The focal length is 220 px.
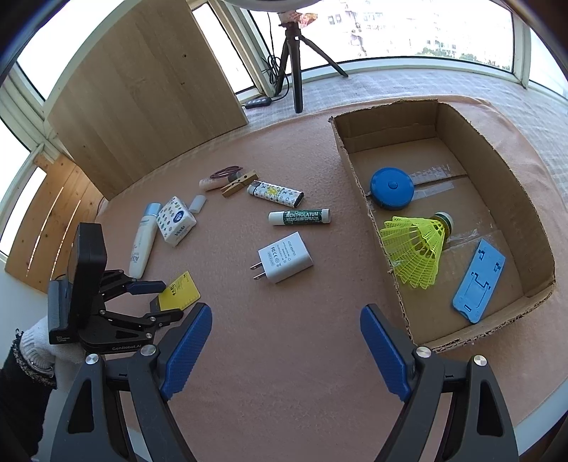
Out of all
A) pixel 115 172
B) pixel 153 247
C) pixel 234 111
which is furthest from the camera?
pixel 115 172

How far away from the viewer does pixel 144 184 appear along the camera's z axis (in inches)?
18.56

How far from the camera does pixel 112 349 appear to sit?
15.2cm

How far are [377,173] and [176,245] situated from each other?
0.968 ft

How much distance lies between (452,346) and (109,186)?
2.686 feet

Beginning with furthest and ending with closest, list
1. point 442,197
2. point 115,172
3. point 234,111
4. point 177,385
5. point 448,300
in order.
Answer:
point 115,172, point 234,111, point 442,197, point 448,300, point 177,385

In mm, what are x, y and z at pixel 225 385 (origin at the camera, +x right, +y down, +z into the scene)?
(-64, 149, 195)

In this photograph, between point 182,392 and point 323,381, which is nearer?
point 323,381

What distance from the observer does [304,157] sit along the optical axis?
30.0cm

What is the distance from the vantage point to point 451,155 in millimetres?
211

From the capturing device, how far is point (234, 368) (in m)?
0.201

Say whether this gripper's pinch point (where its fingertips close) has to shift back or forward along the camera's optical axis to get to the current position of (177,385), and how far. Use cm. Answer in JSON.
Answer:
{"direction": "back", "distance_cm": 6.4}

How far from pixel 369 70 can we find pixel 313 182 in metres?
0.408

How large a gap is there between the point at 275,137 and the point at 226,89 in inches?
6.29

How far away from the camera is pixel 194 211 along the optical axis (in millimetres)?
324

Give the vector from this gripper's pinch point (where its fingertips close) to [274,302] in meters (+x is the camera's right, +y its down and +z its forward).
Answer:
(-0.012, 0.021, 0.092)

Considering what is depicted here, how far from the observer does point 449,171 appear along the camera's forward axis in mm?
204

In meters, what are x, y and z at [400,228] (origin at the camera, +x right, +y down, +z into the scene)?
(0.090, -0.014, 0.153)

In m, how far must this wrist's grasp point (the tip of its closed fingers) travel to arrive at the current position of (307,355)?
0.088

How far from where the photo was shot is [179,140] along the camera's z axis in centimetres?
42.7

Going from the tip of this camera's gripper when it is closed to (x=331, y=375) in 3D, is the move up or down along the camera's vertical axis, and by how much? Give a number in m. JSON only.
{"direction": "down", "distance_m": 0.080}

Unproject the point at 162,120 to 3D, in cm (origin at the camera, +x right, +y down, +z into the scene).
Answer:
(-27.9, -28.6, 37.9)

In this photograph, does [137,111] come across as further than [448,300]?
Yes

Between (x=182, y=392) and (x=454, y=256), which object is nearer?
(x=454, y=256)

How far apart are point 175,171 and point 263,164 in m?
0.241

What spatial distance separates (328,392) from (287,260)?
13.4 cm

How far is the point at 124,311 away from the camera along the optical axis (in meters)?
0.299
